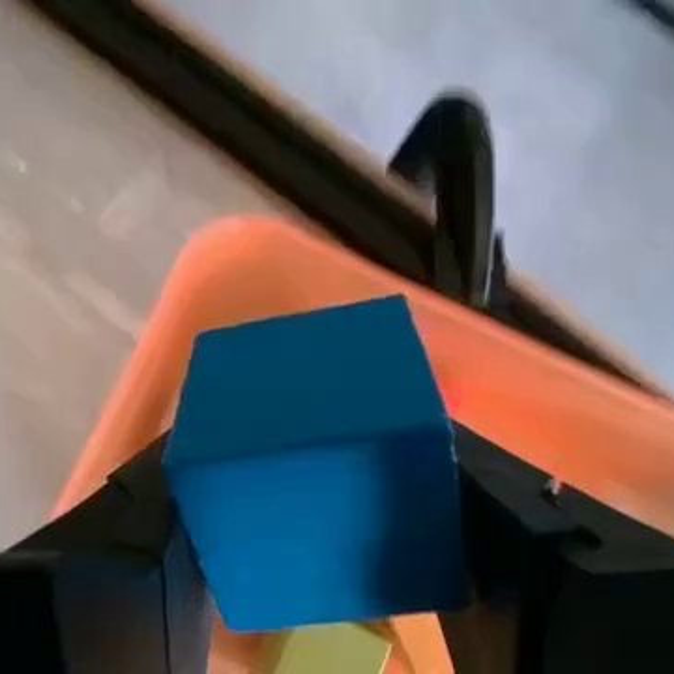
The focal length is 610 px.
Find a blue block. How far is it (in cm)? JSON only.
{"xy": [311, 468], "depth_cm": 6.8}
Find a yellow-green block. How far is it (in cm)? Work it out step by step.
Pixel: (339, 648)
Edges: (274, 648), (390, 648)
Apparent span = 390 - 274 = 116 px
Physical span ≈ 3.6 cm
Depth = focal length × physical span / apparent span = 610 × 3.6 / 116 = 18.9 cm
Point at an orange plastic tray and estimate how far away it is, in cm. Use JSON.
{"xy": [648, 457], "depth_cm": 19.3}
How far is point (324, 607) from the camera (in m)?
0.08
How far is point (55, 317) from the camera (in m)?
0.23
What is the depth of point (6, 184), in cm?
23.5
